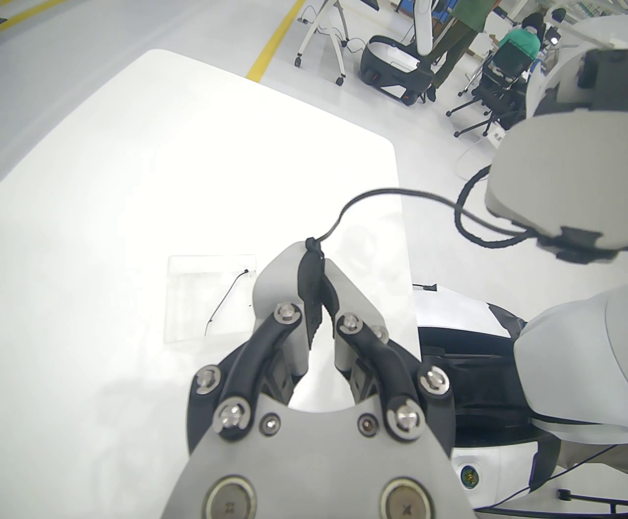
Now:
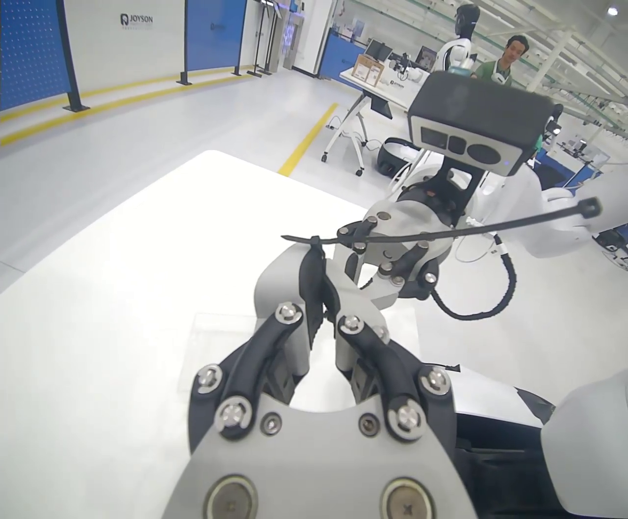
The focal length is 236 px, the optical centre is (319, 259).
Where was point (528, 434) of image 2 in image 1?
[495, 341]
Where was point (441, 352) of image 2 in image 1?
[418, 273]
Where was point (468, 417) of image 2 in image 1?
[443, 330]
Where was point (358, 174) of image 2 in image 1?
[338, 82]
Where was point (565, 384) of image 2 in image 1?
[528, 298]
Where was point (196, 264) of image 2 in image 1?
[158, 199]
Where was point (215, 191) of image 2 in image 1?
[166, 104]
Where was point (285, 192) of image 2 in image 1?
[255, 103]
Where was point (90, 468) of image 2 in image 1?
[84, 426]
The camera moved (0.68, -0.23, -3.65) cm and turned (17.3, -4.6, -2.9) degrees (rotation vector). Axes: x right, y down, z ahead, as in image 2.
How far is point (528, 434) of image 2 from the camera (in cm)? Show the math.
Same point in image 1: (495, 341)
Lens distortion: too large to triangulate
Depth by eye ≈ 59.7 cm
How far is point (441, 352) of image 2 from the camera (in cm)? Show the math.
Same point in image 1: (418, 273)
Lens distortion: small
Without the rotation = (418, 273) rotated by (-17.3, 4.6, 2.9) degrees = (447, 357)
Parallax in x = 447 - 441 = 6 px, too small to triangulate
Depth by eye ≈ 132.9 cm
